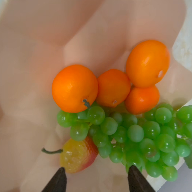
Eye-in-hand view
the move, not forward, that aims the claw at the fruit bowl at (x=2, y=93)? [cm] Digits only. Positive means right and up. -6.6, 5.6
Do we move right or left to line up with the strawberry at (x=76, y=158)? left
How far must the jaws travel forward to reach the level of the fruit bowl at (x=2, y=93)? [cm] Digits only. 1.6
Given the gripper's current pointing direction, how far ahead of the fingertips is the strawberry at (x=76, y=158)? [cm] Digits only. 3.0
